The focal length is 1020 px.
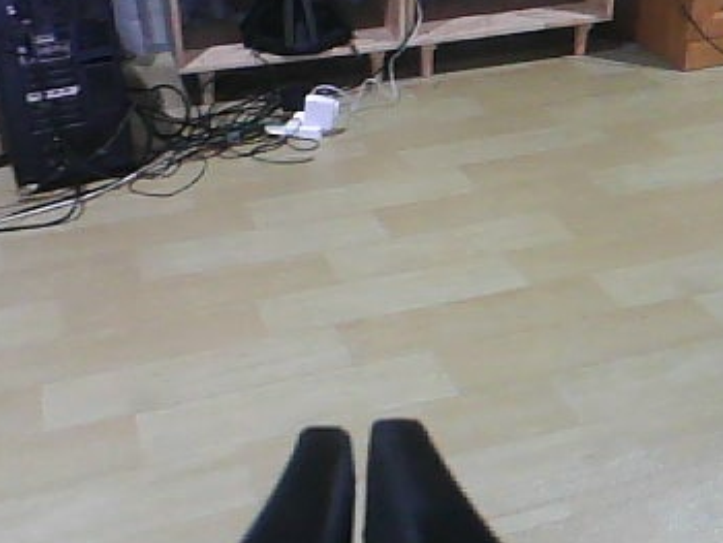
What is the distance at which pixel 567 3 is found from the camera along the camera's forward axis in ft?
9.252

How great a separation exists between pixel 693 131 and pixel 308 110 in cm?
89.3

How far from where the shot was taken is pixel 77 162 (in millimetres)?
2160

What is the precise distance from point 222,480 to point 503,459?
392 mm

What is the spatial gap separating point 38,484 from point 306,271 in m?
0.641

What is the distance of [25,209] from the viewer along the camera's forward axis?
6.949 ft

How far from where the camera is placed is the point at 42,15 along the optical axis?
198.7 centimetres

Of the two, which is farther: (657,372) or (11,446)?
(657,372)

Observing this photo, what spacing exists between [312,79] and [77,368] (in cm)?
125.5

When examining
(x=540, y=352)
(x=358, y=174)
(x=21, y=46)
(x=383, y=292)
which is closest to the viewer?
(x=540, y=352)

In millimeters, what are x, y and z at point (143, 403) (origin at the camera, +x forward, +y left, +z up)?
(1568, 333, -202)

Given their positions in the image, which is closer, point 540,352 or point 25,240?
point 540,352

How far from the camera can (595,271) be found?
1855 millimetres

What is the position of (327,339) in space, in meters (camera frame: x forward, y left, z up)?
(1.696, 0.057, -0.113)

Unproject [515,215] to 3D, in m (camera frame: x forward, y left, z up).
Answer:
(2.040, -0.308, 0.112)

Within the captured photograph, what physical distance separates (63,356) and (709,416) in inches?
39.92

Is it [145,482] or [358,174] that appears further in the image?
[358,174]

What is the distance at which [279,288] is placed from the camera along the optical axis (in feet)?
6.012

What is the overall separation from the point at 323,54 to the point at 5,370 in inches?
48.31

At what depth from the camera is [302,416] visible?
1.529m

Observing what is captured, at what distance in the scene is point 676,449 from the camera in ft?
4.761

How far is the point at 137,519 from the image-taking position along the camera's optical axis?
136.1 centimetres

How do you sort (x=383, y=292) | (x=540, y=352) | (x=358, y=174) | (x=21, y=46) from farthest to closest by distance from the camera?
(x=358, y=174), (x=21, y=46), (x=383, y=292), (x=540, y=352)
